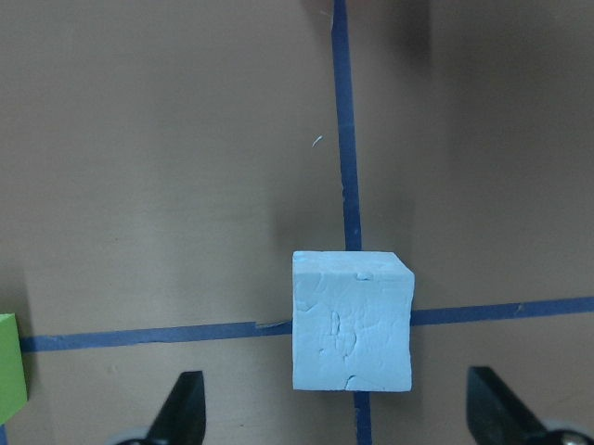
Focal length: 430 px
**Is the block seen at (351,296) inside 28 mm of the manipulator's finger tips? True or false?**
false

